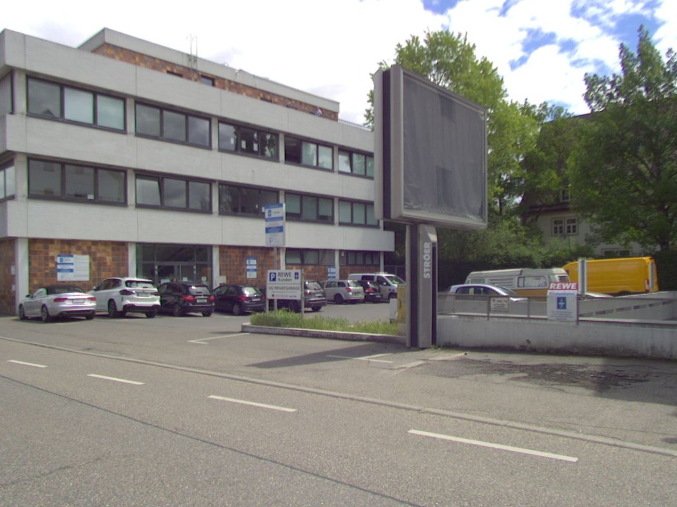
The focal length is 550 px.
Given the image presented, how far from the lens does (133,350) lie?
11.7 m

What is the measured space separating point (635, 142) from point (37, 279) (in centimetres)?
3427

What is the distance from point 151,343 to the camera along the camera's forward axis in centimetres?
1292

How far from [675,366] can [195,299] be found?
19.6 meters

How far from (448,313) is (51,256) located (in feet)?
67.1

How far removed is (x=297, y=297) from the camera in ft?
49.2

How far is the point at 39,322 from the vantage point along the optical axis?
2033 cm

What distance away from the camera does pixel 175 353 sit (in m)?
11.2

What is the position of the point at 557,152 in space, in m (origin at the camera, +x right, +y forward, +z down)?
(23.05, 60.50, -10.40)

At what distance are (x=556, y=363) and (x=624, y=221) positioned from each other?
100 feet

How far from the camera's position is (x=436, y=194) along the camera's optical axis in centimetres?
1174

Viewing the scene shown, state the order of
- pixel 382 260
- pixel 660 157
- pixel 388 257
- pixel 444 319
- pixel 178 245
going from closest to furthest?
pixel 444 319 → pixel 178 245 → pixel 660 157 → pixel 382 260 → pixel 388 257

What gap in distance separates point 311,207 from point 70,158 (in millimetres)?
19447

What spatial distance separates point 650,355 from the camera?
9.46m

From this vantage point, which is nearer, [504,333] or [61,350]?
[504,333]

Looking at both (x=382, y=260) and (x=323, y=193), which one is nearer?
(x=323, y=193)

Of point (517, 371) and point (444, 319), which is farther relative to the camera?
point (444, 319)

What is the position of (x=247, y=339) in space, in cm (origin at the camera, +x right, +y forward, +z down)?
(-226, 1354, 207)

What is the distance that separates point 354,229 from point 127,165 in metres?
17.8

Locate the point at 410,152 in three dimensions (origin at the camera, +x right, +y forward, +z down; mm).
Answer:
(1388, 10935, -1898)

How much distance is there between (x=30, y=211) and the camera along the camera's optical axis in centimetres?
2367

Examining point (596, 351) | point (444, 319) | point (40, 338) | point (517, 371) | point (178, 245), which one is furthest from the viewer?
point (178, 245)

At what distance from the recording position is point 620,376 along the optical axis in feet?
25.3
